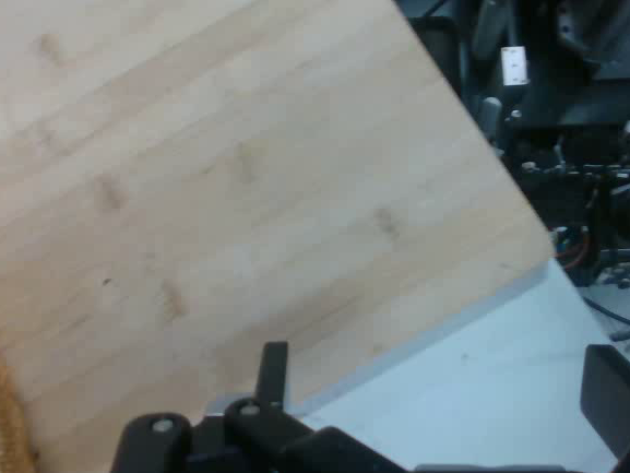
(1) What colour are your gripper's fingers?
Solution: My gripper's fingers are black.
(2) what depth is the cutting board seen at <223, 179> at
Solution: Around 355 mm
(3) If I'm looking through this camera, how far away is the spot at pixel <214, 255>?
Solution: Around 347 mm
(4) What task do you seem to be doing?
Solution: I seem to be moving my gripper near the edge of a wooden board, but the exact task isn't clear.
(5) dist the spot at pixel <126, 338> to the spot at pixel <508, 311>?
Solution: Around 204 mm
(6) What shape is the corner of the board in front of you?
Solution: Slightly rounded
